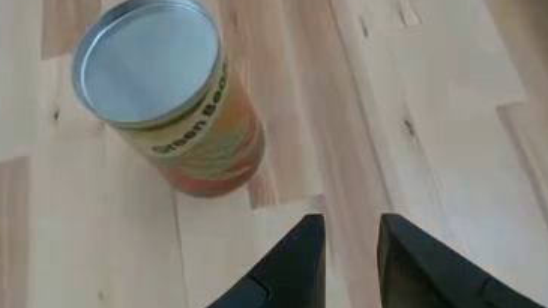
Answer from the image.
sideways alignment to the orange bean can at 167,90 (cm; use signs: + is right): -7
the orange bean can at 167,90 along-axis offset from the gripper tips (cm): 10
